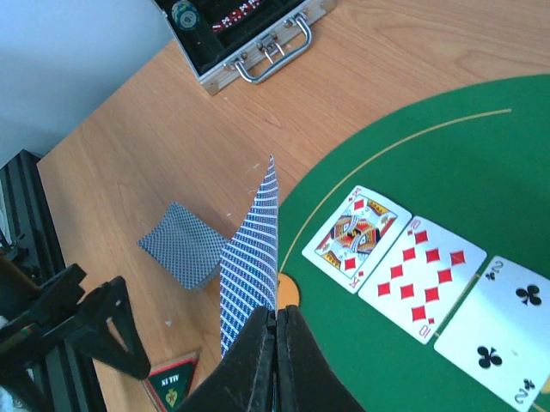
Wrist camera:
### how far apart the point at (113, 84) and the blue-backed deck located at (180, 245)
43.9 cm

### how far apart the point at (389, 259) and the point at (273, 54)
31.4 cm

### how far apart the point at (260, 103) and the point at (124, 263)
25.7 cm

